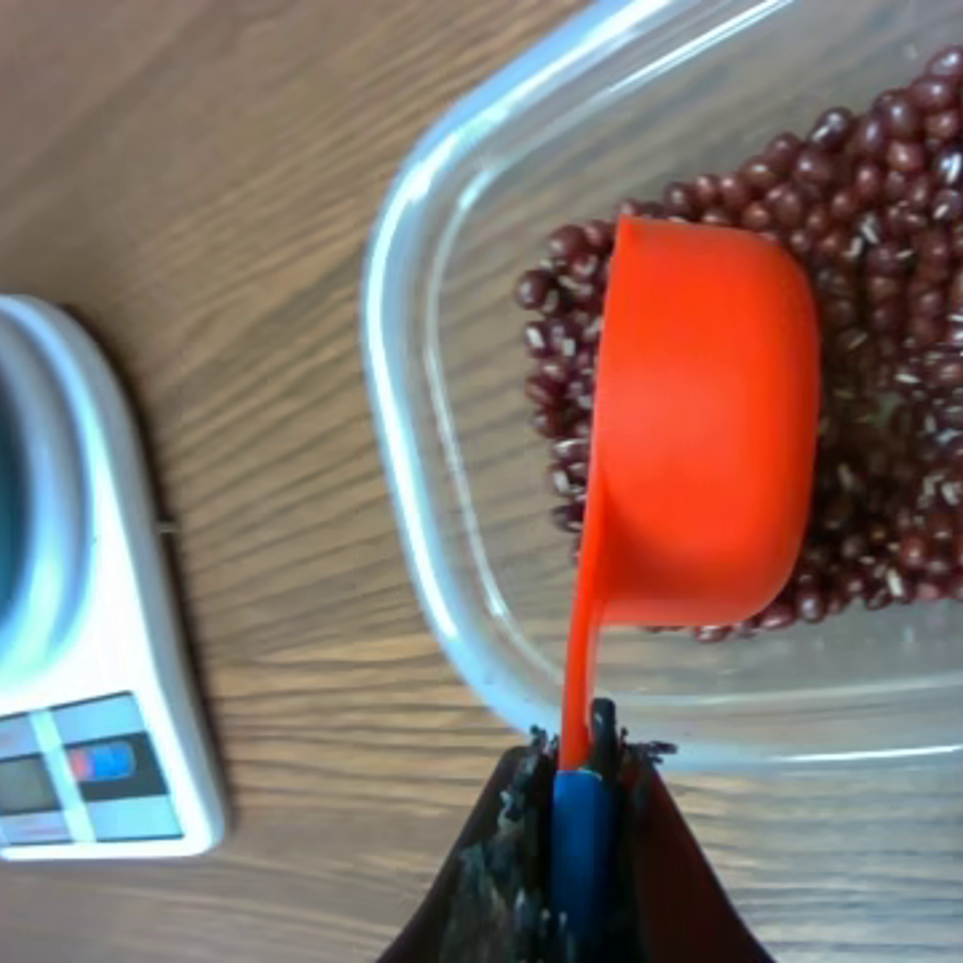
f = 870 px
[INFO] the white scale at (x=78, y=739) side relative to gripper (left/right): left
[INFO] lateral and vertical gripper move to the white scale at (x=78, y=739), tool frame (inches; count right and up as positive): -7.8, -6.0
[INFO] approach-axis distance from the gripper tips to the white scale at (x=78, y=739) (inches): 7.0
